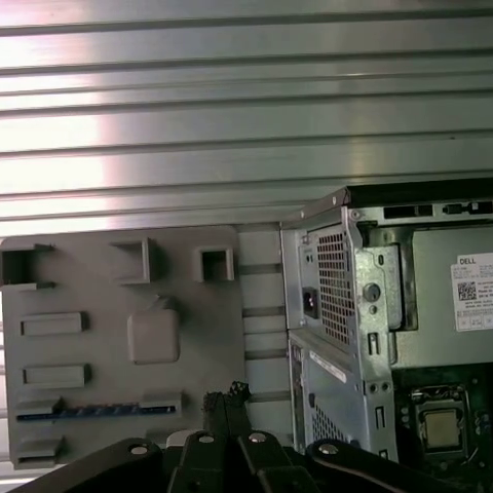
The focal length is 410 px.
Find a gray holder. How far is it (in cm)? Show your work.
Pixel: (102, 354)
Endpoints: (4, 354), (243, 336)
Apparent span = sqrt((243 - 4)**2 + (354 - 336)**2) = 240 px
Physical span ~ 21.8 cm
Distance = focal length * physical span / apparent span = 410 * 21.8 / 240 = 37.2 cm
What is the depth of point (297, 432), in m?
0.361
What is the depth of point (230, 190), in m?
0.384
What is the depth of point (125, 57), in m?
0.385
